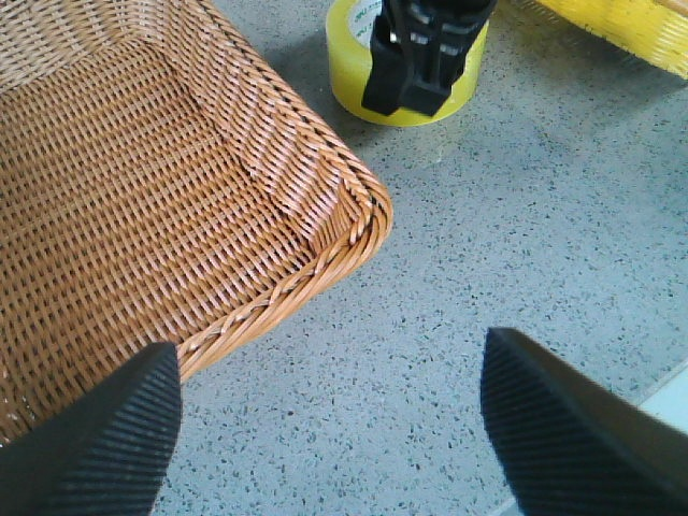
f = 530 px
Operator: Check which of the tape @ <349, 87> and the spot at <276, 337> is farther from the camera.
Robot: the tape @ <349, 87>
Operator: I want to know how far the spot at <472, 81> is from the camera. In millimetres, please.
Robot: approx. 366 millimetres
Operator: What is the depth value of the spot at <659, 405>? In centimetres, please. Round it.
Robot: approx. 26 centimetres
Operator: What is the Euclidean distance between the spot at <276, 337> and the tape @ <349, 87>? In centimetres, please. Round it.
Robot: approx. 18 centimetres
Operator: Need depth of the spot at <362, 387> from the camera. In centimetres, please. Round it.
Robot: approx. 27 centimetres
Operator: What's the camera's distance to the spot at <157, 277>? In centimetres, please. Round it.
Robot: approx. 30 centimetres
